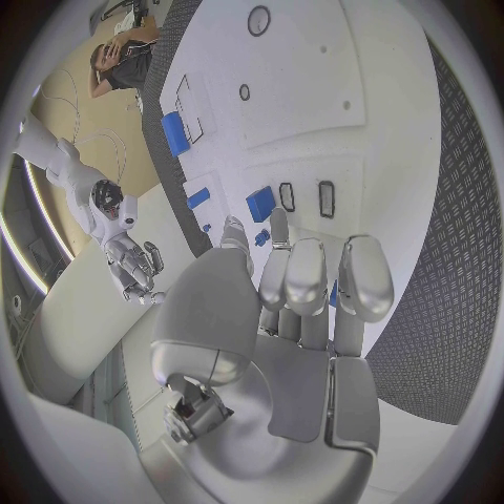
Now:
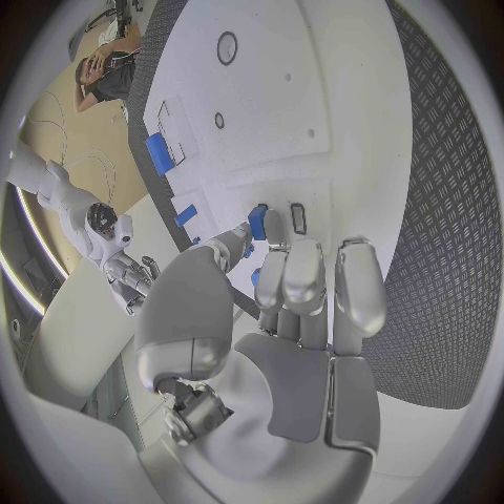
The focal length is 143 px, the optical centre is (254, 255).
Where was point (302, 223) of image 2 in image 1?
[331, 204]
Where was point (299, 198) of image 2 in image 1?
[330, 176]
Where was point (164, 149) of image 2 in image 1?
[180, 128]
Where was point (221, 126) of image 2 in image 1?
[245, 98]
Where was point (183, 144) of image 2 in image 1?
[201, 119]
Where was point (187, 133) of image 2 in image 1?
[207, 109]
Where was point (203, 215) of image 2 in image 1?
[216, 200]
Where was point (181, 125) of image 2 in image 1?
[201, 100]
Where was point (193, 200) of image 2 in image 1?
[207, 182]
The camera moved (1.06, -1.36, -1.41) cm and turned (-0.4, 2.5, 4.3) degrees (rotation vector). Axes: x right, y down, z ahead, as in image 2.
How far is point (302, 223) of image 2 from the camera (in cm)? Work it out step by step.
In image 1: (331, 204)
Lens distortion: too large to triangulate
Depth by eye: about 11.0 cm
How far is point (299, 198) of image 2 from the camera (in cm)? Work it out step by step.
In image 1: (330, 176)
Lens distortion: too large to triangulate
Depth by eye: about 10.1 cm
